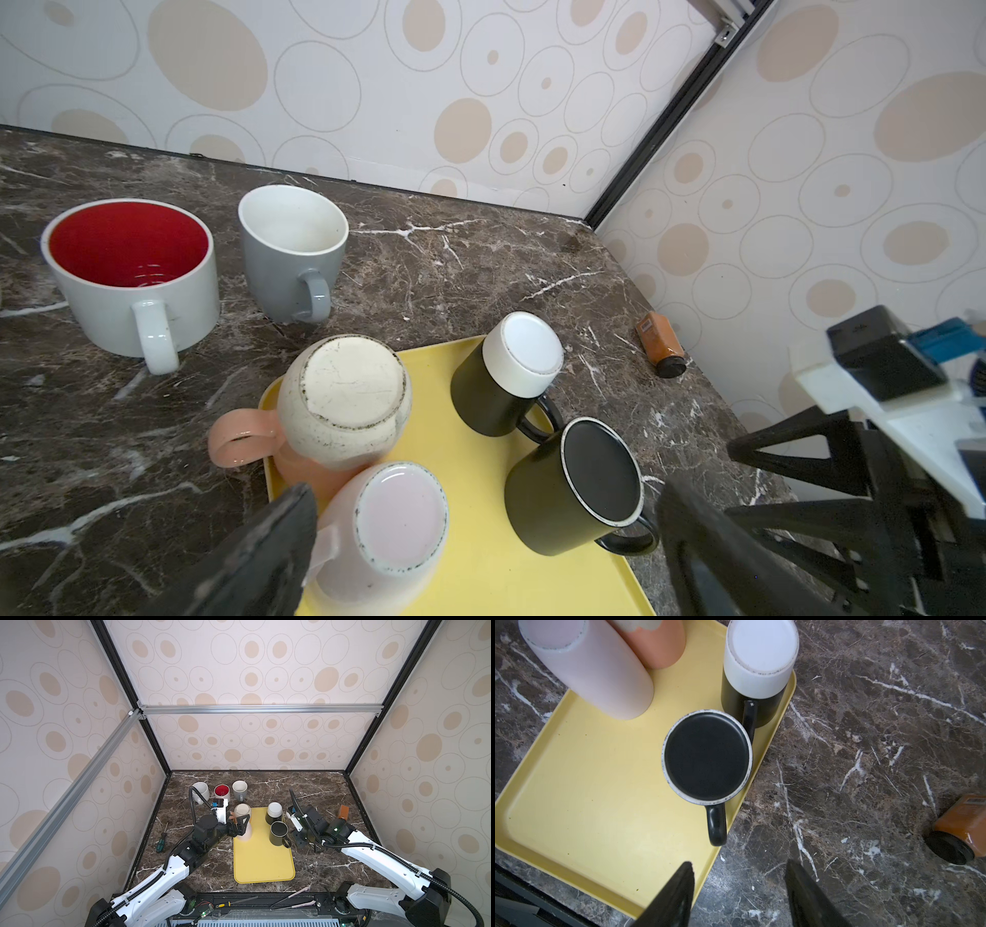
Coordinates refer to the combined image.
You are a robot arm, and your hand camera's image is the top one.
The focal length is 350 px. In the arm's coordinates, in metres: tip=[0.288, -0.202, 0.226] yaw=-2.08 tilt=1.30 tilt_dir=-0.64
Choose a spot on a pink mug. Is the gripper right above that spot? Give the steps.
Pink mug: pixel (397, 519)
Where the gripper would land: (380, 592)
Error right in the picture ≈ 0.001 m
Error up in the picture ≈ 0.028 m
Picture right, in the arm's axes = (cos(yaw), sin(yaw)) = (cos(-2.08), sin(-2.08)) = (-0.487, -0.873)
Picture up, in the arm's axes = (-sin(yaw), cos(yaw)) = (0.873, -0.487)
Move = error right × picture right + error up × picture up = 0.001 × (-0.487, -0.873) + 0.028 × (0.873, -0.487) = (0.024, -0.015) m
New position = tip + move = (0.288, -0.202) + (0.024, -0.015) = (0.312, -0.217) m
Distance to move = √(0.024² + (-0.015)²) = 0.028 m
Lined up (within 0.02 m)? 0.028 ≥ 0.02, so no
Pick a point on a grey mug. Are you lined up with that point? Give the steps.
Grey mug: pixel (290, 255)
Where the gripper would land: (380, 592)
Error right in the picture ≈ -0.113 m
Error up in the picture ≈ 0.188 m
Picture right, in the arm's axes = (cos(yaw), sin(yaw)) = (cos(-2.08), sin(-2.08)) = (-0.487, -0.873)
Picture up, in the arm's axes = (-sin(yaw), cos(yaw)) = (0.873, -0.487)
Move = error right × picture right + error up × picture up = -0.113 × (-0.487, -0.873) + 0.188 × (0.873, -0.487) = (0.219, 0.007) m
New position = tip + move = (0.288, -0.202) + (0.219, 0.007) = (0.507, -0.195) m
Distance to move = √(0.219² + 0.007²) = 0.219 m
Lined up (within 0.02 m)? 0.219 ≥ 0.02, so no
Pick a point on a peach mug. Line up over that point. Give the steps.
Peach mug: pixel (346, 396)
Where the gripper would land: (380, 592)
Error right in the picture ≈ -0.042 m
Error up in the picture ≈ 0.092 m
Picture right, in the arm's axes = (cos(yaw), sin(yaw)) = (cos(-2.08), sin(-2.08)) = (-0.487, -0.873)
Picture up, in the arm's axes = (-sin(yaw), cos(yaw)) = (0.873, -0.487)
Move = error right × picture right + error up × picture up = -0.042 × (-0.487, -0.873) + 0.092 × (0.873, -0.487) = (0.101, -0.008) m
New position = tip + move = (0.288, -0.202) + (0.101, -0.008) = (0.389, -0.210) m
Distance to move = √(0.101² + (-0.008)²) = 0.101 m
Lined up before moving (within 0.02 m)? 0.101 ≥ 0.02, so no
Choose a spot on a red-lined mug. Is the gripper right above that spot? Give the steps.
Red-lined mug: pixel (127, 267)
Where the gripper would land: (380, 592)
Error right in the picture ≈ -0.228 m
Error up in the picture ≈ 0.187 m
Picture right, in the arm's axes = (cos(yaw), sin(yaw)) = (cos(-2.08), sin(-2.08)) = (-0.487, -0.873)
Picture up, in the arm's axes = (-sin(yaw), cos(yaw)) = (0.873, -0.487)
Move = error right × picture right + error up × picture up = -0.228 × (-0.487, -0.873) + 0.187 × (0.873, -0.487) = (0.274, 0.108) m
New position = tip + move = (0.288, -0.202) + (0.274, 0.108) = (0.562, -0.094) m
Distance to move = √(0.274² + 0.108²) = 0.295 m
Lined up (within 0.02 m)? 0.295 ≥ 0.02, so no
